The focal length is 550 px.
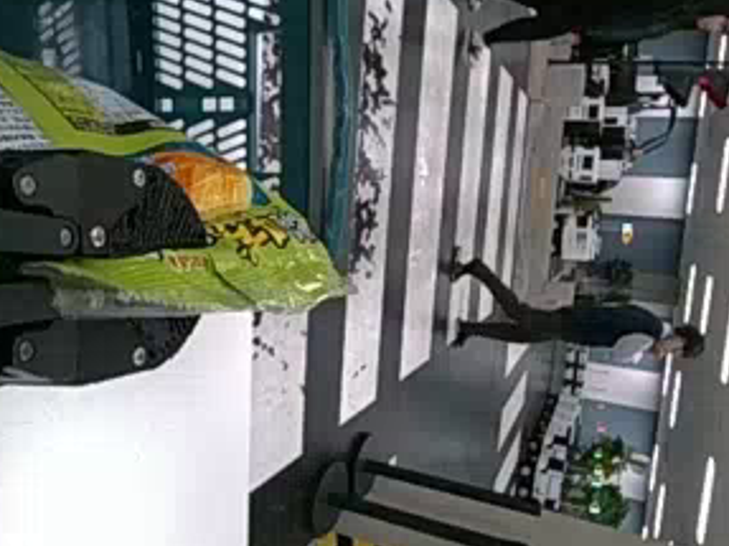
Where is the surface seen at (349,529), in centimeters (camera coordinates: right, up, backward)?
(-6.9, -118.7, -255.4)

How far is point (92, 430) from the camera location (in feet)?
1.291

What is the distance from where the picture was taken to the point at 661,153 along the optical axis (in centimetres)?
1328.9

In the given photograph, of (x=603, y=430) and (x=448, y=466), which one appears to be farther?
(x=603, y=430)

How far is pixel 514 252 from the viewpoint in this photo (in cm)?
627.2

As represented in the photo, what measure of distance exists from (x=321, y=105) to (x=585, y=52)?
7675 mm

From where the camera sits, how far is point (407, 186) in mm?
2966

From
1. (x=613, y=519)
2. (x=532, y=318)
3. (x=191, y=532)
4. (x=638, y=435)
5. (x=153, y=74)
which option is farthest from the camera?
(x=638, y=435)

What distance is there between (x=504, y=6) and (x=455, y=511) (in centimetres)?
385.8

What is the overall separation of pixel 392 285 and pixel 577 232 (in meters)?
6.543

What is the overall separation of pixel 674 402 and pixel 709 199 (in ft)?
14.252

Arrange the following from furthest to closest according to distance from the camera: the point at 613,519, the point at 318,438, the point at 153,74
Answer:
1. the point at 613,519
2. the point at 318,438
3. the point at 153,74

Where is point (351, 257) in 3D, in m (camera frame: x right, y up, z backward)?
(-0.055, 0.069, -2.464)

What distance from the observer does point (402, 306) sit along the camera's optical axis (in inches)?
123.24

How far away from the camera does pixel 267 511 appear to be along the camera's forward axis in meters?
2.071

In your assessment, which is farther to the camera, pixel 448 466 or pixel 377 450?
pixel 448 466

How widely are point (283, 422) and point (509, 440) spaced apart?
624.8cm

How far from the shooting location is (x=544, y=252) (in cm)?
721.7

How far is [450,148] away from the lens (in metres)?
3.606

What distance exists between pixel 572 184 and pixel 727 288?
2.946 m

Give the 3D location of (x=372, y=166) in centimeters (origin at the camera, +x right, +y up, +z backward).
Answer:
(3.6, 49.4, -254.1)

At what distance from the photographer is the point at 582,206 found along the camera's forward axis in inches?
352.77

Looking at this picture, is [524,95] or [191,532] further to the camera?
[524,95]
